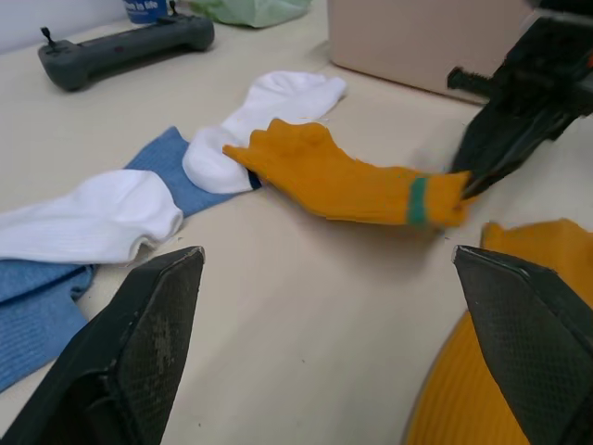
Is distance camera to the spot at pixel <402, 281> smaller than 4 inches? No
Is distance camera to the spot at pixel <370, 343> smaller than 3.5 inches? No
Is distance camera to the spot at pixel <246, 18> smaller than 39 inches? Yes
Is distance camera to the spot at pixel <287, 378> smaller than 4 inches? No
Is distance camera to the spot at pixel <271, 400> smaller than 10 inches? Yes
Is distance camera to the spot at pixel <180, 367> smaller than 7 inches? Yes
